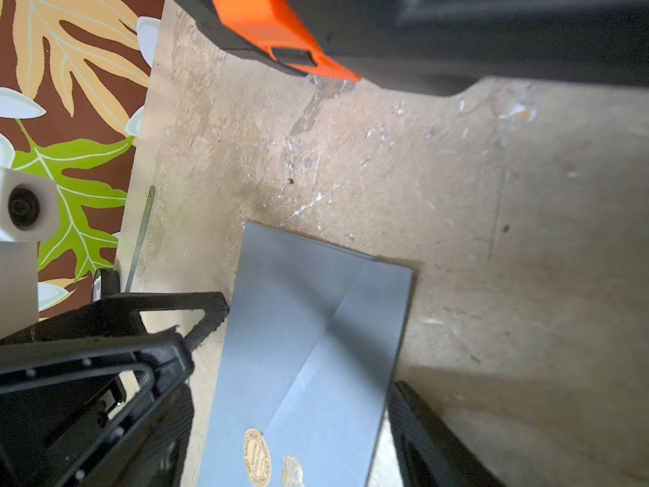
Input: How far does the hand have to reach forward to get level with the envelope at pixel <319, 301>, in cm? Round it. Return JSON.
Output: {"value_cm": 4}
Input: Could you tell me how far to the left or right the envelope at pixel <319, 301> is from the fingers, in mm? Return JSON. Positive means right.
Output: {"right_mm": 13}
